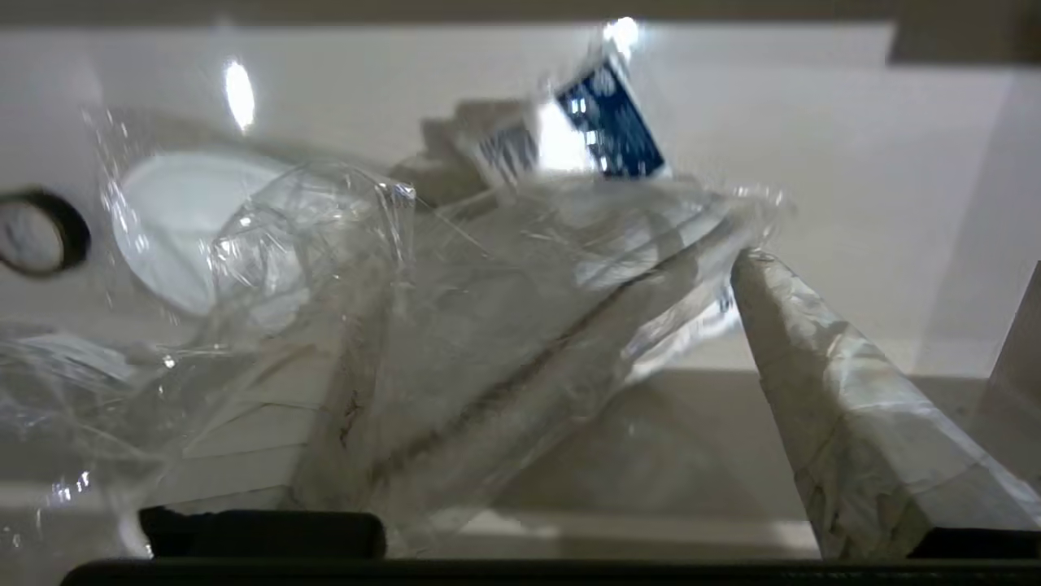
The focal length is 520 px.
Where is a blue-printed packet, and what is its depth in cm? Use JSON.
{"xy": [580, 131], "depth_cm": 32.1}
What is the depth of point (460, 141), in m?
0.329
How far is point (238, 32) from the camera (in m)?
0.311
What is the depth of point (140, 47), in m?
0.317
